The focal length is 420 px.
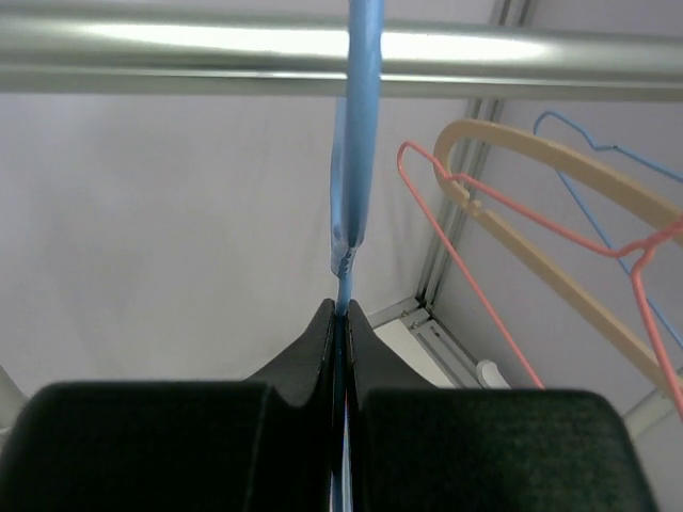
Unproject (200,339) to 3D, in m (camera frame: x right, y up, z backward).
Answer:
(-0.186, -0.104, -0.531)

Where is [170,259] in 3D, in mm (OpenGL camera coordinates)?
(-182, -1, -430)

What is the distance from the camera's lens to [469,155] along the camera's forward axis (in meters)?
0.57

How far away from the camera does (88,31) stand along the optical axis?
0.260 ft

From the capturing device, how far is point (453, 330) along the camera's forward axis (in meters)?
0.74

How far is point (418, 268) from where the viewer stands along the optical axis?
0.72 metres

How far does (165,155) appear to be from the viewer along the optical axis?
360 millimetres

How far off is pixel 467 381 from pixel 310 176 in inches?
16.40

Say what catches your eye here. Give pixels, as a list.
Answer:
- metal rail (213, 59)
- thin blue hanger (352, 160)

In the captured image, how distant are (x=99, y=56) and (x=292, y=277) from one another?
0.48 m

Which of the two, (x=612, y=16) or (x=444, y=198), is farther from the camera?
(x=444, y=198)

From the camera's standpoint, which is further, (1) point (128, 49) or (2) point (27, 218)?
(2) point (27, 218)

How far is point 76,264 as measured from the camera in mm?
376

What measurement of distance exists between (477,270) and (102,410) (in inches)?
26.22

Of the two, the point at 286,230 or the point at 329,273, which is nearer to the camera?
the point at 286,230

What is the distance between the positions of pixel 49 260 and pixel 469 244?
1.780 feet

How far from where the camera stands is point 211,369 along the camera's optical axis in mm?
581

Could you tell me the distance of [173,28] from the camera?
0.08m
